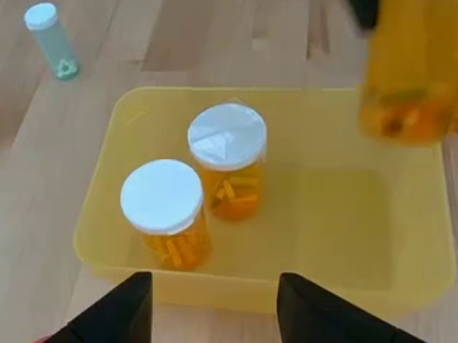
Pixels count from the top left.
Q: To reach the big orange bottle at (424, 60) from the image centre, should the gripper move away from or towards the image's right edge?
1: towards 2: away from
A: 1
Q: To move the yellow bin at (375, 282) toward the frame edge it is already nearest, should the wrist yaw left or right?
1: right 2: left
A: 2
